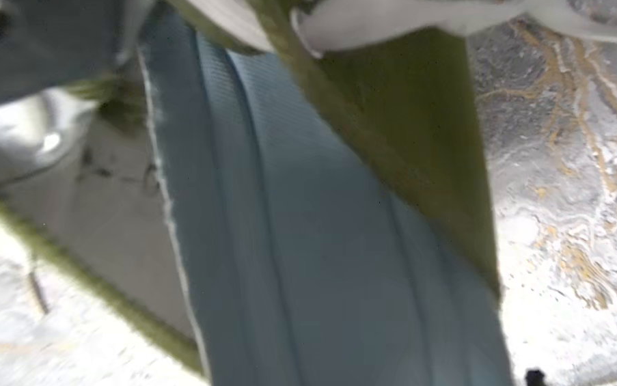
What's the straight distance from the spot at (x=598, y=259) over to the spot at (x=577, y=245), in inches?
0.4 in
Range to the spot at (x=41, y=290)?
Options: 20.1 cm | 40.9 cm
20.1 cm
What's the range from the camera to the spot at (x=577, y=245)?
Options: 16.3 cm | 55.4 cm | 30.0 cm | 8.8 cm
16.3 cm
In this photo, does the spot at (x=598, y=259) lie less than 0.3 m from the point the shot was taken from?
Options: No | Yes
Yes
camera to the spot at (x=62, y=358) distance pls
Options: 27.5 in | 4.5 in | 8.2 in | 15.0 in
8.2 in
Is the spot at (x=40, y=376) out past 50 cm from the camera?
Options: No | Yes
No
